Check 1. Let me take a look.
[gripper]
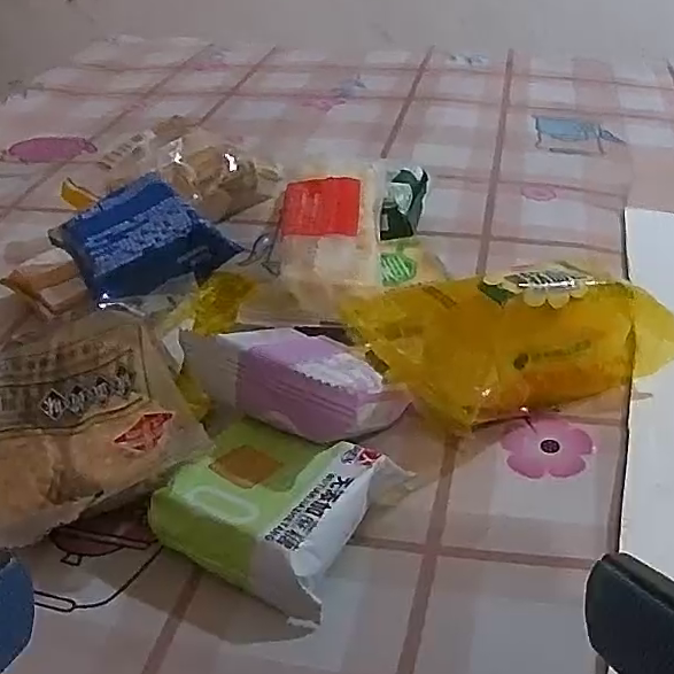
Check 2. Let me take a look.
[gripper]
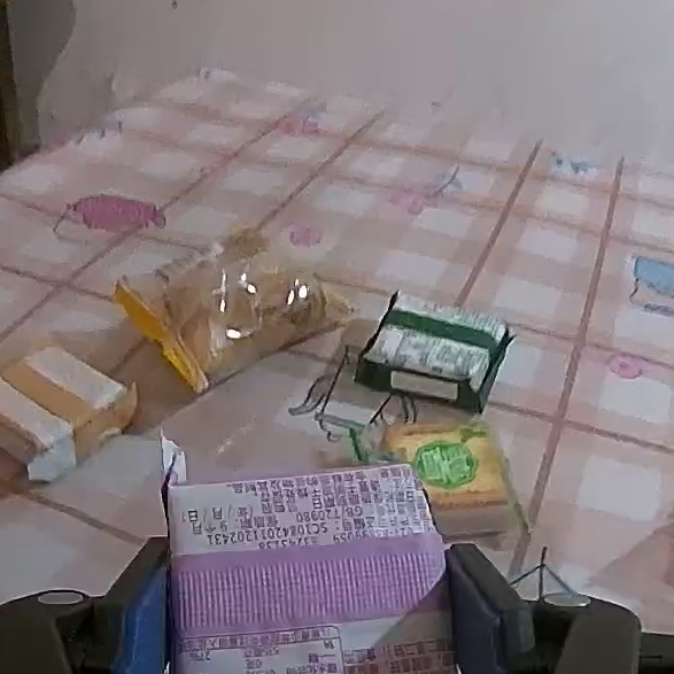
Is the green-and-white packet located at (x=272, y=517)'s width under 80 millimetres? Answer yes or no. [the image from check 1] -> yes
